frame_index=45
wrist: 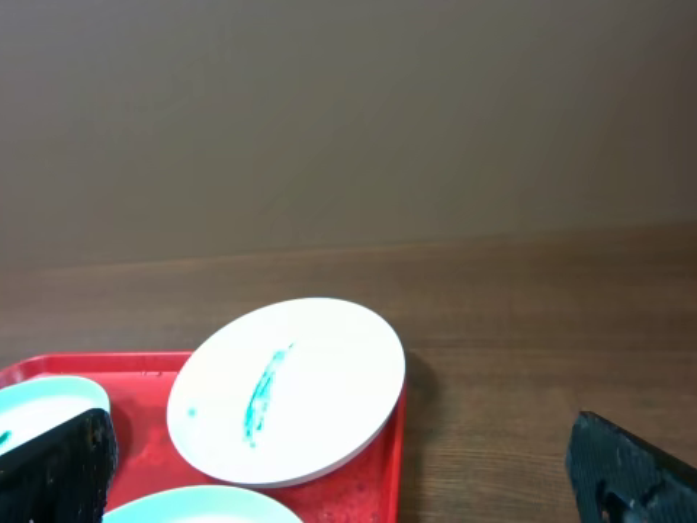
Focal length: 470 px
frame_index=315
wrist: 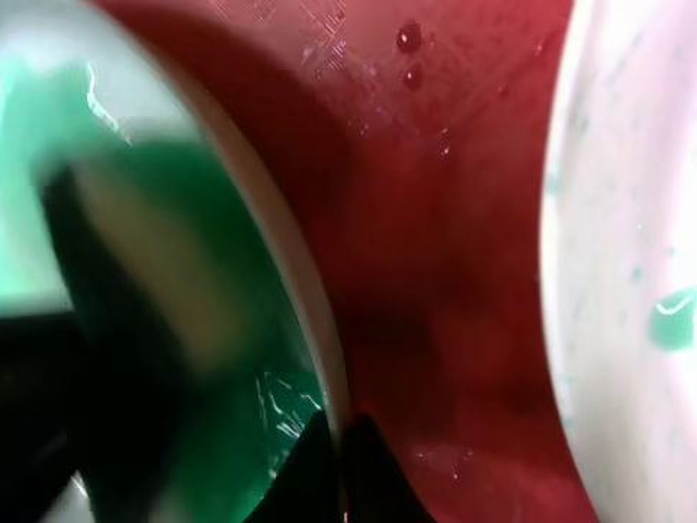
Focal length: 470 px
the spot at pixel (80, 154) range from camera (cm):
10.7
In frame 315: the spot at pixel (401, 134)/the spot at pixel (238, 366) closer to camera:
spot at pixel (401, 134)
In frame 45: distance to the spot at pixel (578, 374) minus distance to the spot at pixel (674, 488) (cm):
29.4
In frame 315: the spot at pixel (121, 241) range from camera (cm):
10.2
